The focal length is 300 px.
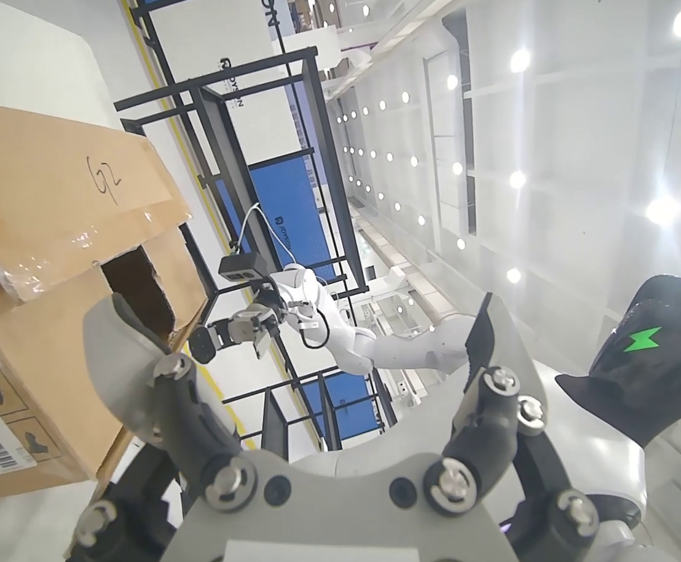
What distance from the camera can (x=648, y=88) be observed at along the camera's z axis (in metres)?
3.162

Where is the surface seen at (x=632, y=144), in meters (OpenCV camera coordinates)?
(3.699, -1.738, 3.461)

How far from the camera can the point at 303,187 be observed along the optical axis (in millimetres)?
3062

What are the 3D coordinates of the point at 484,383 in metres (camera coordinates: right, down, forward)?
(0.039, 0.027, 0.077)

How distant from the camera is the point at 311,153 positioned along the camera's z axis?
296.3cm

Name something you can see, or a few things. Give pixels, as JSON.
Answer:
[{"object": "box", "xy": [58, 249]}]

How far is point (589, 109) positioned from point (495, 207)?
184.7 cm

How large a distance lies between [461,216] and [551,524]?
20.222 feet

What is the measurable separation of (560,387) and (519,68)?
208.98 inches

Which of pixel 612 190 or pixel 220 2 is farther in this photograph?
pixel 612 190

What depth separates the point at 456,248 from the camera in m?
6.130

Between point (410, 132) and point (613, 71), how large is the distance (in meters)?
3.280

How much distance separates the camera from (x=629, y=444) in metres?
0.386

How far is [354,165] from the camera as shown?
22.390 feet

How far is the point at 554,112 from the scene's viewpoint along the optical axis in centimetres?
397.1

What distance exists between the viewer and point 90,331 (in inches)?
3.27

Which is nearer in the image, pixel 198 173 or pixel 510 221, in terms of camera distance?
pixel 198 173

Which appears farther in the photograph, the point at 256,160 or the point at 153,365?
the point at 256,160
